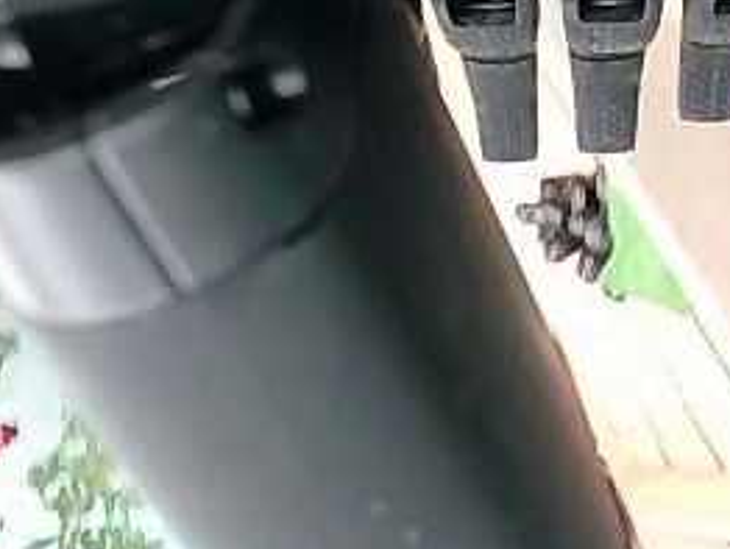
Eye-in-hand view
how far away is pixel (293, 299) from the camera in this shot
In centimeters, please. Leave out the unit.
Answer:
5.8
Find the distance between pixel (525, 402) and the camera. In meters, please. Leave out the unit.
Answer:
0.073
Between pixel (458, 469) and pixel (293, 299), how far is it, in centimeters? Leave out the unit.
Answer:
2.2
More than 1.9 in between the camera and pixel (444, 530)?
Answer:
yes
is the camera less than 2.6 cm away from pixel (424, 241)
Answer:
no
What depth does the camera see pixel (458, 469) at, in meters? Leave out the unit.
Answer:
0.069
